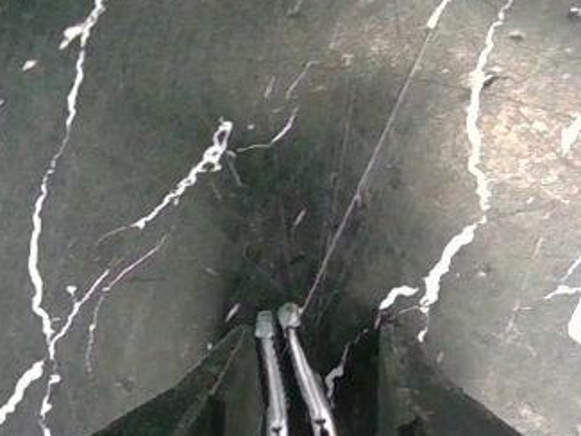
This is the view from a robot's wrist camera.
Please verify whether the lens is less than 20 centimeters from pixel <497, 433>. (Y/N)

Y

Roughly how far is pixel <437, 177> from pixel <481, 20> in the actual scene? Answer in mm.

~30 millimeters

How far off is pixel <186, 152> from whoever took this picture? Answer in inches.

Approximately 5.9 inches.

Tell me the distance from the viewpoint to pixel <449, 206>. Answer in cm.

Maybe 14.7 centimeters.

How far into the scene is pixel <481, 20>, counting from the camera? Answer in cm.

About 14.2 centimeters from the camera.

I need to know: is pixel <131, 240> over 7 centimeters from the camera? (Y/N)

Y

